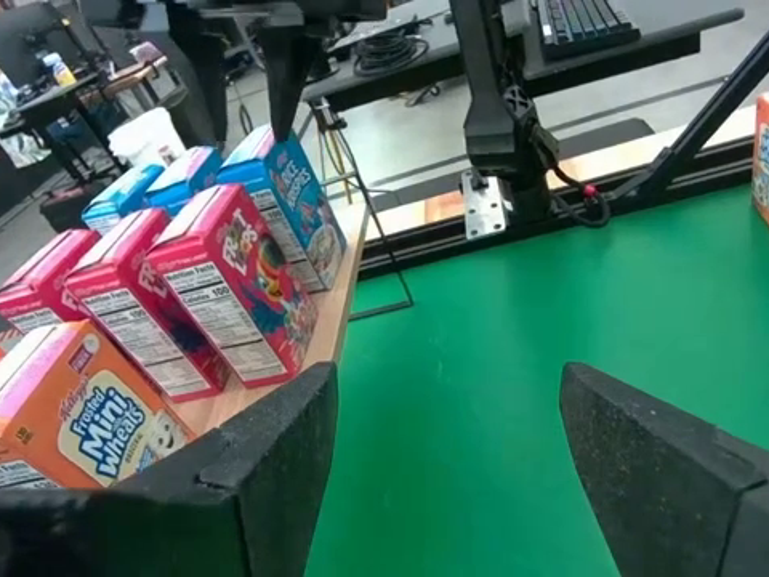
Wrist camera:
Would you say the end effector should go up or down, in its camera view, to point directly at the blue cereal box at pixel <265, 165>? Up
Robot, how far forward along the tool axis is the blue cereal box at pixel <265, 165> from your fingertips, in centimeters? 28.1 cm
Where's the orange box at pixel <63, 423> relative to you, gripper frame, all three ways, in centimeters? Left by 16.6 cm / down by 8.1 cm / forward by 10.3 cm
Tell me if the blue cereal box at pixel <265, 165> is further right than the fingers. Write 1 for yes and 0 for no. 0
